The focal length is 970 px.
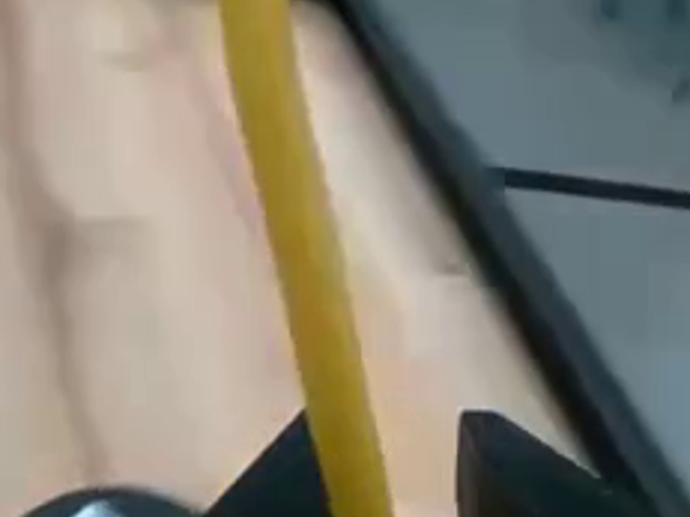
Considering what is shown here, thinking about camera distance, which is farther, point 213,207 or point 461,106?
point 461,106

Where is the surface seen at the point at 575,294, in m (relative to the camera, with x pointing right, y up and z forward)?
(0.445, -0.070, 1.888)

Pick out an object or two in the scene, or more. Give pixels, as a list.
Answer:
- yellow cord (288, 186)

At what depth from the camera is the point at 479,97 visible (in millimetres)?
2310

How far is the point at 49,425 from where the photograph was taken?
273mm

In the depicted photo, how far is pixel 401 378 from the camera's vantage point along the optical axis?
349 mm

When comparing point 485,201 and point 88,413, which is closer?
point 88,413

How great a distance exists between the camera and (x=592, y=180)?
2.250 metres

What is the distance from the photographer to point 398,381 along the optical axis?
347 mm

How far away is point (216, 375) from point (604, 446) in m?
0.145

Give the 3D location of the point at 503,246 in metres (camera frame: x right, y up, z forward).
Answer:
(0.066, 0.005, 0.410)

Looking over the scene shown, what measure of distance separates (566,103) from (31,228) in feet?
7.507

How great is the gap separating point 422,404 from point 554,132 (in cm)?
208.0

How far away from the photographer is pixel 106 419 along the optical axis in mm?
282

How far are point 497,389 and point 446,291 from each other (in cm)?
5.0

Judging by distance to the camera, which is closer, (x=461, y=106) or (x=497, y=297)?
(x=497, y=297)

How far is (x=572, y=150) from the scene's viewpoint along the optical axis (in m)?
2.306

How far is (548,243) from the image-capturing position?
1982 mm
